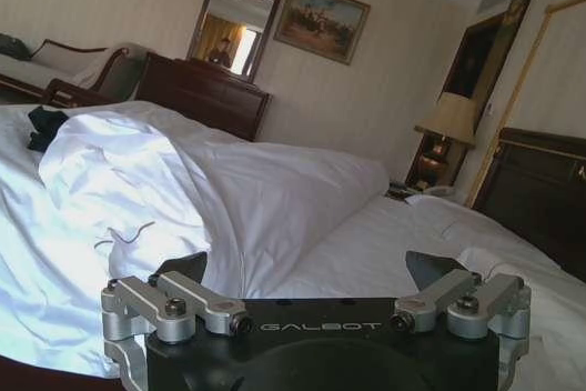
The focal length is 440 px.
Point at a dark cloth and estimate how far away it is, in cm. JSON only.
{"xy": [46, 121], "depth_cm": 107.0}
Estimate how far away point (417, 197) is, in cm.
243.2
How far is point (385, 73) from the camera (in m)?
4.21
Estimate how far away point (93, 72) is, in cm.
366.2
